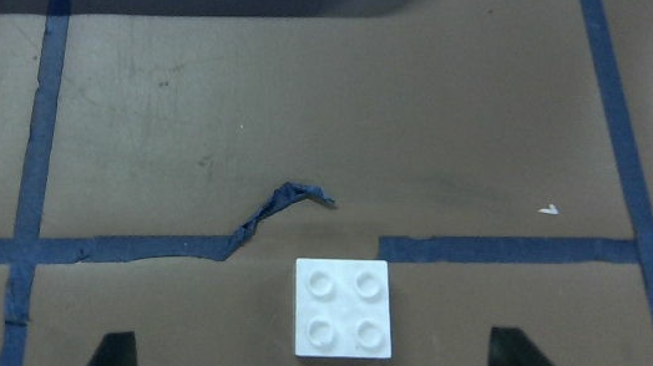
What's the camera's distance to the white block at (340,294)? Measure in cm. 19.8
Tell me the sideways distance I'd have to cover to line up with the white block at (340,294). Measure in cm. right by 1.3
